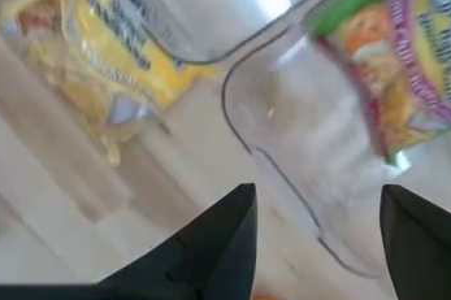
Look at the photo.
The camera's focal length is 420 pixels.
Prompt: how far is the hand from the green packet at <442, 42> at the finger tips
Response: 245 millimetres

